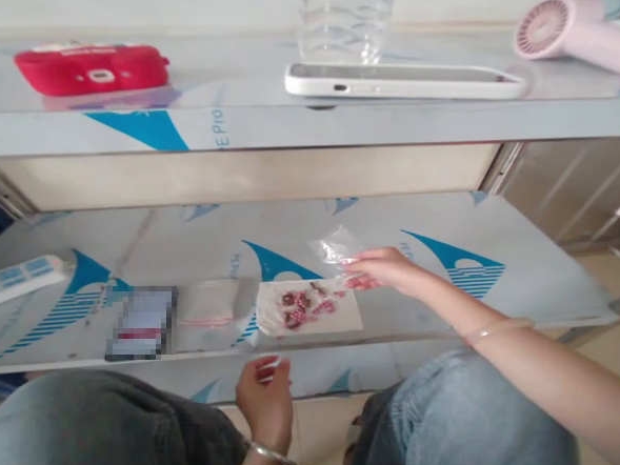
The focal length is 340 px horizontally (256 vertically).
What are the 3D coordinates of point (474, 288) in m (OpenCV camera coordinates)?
(0.293, 0.133, 0.587)

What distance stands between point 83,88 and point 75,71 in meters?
0.013

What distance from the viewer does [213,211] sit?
0.825 meters

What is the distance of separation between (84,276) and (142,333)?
0.730 feet

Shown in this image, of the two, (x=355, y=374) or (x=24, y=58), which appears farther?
(x=355, y=374)

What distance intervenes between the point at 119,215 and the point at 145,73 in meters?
0.683

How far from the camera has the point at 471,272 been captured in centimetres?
62.4

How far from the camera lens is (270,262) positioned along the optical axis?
0.669 meters

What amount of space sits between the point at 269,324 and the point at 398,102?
0.474m

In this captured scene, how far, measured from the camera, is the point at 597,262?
1.388 metres

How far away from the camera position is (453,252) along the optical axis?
0.670 metres

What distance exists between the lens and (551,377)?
236 mm

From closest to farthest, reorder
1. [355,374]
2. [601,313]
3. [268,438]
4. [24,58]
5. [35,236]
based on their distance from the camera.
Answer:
[24,58] < [268,438] < [601,313] < [35,236] < [355,374]

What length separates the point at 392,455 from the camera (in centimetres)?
35.2

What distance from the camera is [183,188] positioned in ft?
2.683

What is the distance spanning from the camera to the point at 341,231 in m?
0.460

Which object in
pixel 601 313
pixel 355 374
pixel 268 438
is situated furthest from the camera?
pixel 355 374

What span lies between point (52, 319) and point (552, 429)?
68.4 cm

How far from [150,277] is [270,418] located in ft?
1.410

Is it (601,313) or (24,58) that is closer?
(24,58)

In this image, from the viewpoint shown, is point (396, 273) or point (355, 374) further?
point (355, 374)

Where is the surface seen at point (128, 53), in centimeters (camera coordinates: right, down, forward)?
(-11.9, -15.6, 22.7)

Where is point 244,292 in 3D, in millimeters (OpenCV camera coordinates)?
(-116, 142, 599)
